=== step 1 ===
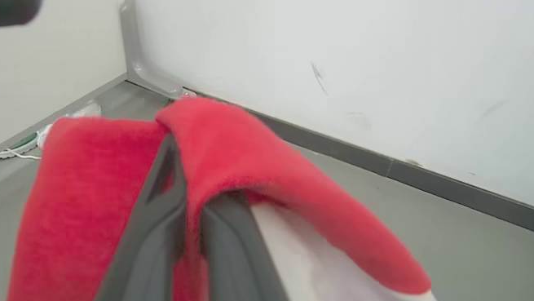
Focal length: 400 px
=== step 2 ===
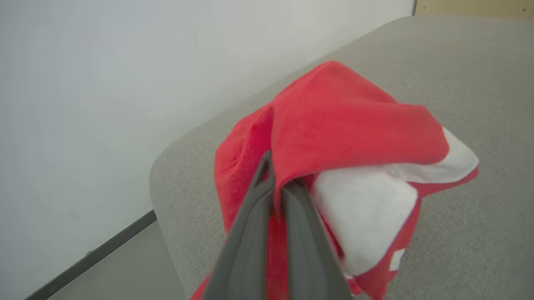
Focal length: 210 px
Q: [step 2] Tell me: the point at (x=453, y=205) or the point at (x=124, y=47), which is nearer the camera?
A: the point at (x=453, y=205)
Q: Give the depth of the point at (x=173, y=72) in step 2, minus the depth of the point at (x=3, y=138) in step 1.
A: -4.6 inches
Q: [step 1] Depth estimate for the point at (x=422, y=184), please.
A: approx. 31.9 inches
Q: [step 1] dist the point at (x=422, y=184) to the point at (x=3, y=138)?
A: approx. 31.1 inches
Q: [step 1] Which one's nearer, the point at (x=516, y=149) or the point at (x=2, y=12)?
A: the point at (x=2, y=12)
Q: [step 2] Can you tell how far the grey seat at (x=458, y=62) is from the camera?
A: approx. 13.9 inches
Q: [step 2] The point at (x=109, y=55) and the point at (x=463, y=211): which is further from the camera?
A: the point at (x=109, y=55)
